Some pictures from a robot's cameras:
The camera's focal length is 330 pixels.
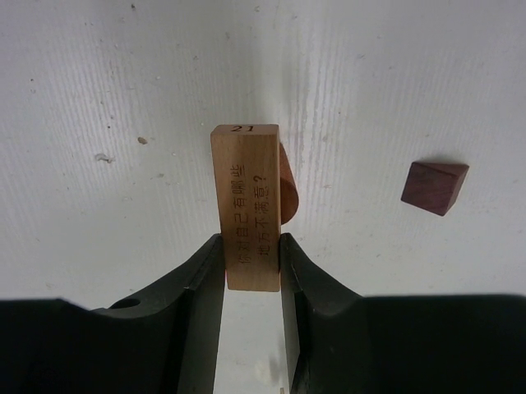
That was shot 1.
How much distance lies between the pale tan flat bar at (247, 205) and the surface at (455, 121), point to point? 6.0 in
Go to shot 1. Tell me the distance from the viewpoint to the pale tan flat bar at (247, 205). 5.2 in
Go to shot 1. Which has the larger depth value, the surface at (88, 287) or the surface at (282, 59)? the surface at (88, 287)
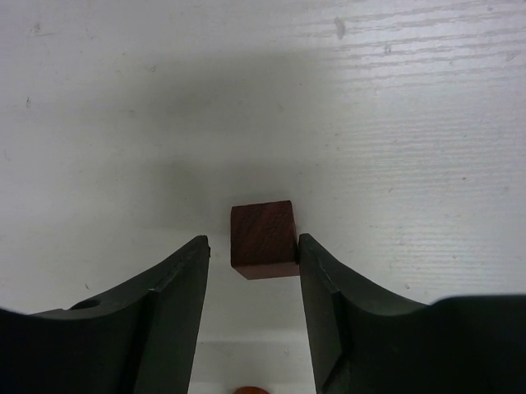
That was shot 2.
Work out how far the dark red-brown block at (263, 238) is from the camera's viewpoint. 5.7 in
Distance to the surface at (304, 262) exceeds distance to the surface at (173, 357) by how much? 1.3 in
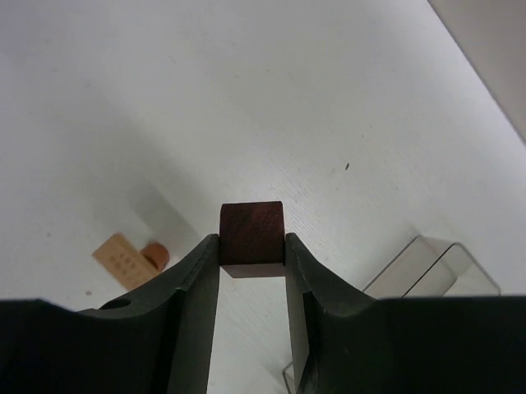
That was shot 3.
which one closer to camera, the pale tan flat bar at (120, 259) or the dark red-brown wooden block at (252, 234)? the dark red-brown wooden block
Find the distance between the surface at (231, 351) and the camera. 13.6 in
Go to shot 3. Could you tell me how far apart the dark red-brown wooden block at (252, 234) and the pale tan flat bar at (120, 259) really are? 6.3 in
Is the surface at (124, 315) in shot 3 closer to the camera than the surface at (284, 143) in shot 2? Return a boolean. true
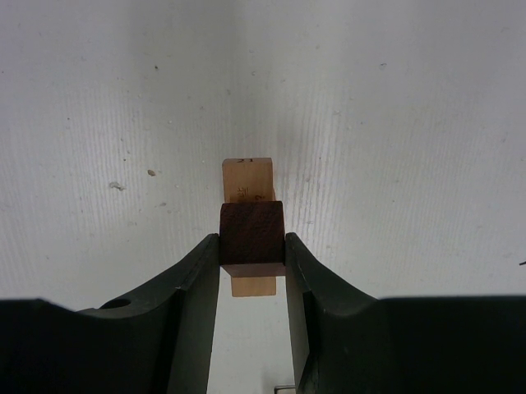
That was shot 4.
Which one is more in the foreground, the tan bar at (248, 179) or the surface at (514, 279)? the tan bar at (248, 179)
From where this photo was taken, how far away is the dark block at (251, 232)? 5.8 in
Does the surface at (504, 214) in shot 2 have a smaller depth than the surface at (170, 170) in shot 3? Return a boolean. true
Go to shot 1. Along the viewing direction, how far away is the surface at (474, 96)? 7.6 in
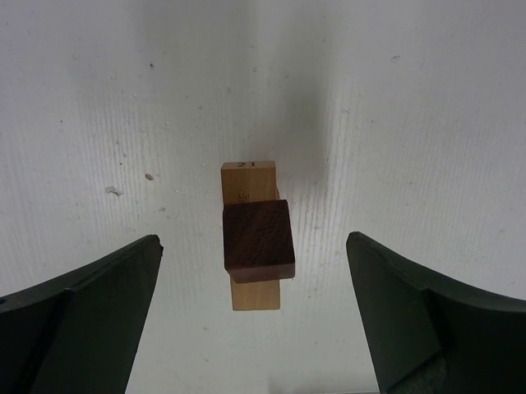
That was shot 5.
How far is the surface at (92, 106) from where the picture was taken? 8.0 in
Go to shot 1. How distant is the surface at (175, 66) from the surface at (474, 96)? 6.9 in
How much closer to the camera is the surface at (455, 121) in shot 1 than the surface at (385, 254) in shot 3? 6.6 in
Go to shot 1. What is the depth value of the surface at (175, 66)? 7.0 in
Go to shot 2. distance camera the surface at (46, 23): 5.4 in
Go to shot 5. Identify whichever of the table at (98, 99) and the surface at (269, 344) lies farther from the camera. the surface at (269, 344)
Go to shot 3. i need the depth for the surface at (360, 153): 14.2 in
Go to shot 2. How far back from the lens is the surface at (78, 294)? 7.3 in
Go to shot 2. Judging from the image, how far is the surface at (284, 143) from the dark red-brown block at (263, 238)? 1.7 in
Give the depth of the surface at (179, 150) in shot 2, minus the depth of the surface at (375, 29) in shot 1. -0.9 in
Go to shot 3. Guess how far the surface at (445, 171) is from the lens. 14.8 in
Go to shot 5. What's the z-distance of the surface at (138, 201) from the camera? 8.8 in
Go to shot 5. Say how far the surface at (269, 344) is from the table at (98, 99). 8.7 in
